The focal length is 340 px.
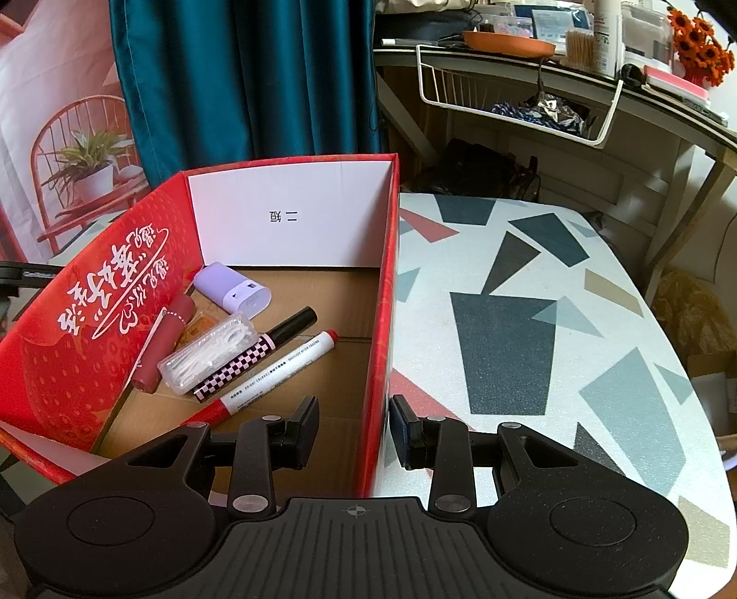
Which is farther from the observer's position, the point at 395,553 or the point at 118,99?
the point at 118,99

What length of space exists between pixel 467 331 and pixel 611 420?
5.94 inches

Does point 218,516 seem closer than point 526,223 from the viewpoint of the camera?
Yes

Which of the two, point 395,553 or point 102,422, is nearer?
point 395,553

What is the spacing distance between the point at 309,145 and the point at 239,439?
1.861 ft

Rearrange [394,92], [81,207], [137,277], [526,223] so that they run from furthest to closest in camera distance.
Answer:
[81,207], [394,92], [526,223], [137,277]

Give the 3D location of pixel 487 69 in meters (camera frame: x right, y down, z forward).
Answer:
(0.217, -0.412, 0.418)

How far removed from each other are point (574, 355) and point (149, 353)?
1.218 feet

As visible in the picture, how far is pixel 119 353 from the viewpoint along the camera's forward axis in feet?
0.767

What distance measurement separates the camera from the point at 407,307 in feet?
1.049

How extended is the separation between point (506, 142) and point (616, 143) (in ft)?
1.192

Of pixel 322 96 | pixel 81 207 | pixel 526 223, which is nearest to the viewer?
pixel 526 223

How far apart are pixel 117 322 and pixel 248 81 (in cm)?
45.4

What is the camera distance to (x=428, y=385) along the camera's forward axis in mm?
254

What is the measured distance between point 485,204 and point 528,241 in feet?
0.382

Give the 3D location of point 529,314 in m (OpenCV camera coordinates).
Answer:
(0.171, -0.009, 0.305)

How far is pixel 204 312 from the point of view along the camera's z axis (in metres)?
0.312

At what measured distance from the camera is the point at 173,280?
1.010 feet

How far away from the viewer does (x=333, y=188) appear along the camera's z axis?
30.1 cm

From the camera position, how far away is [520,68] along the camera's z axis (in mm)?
371

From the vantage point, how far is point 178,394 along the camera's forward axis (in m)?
0.246

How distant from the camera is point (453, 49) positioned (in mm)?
419

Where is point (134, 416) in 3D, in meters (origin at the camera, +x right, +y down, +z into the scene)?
(-0.174, 0.074, 0.227)
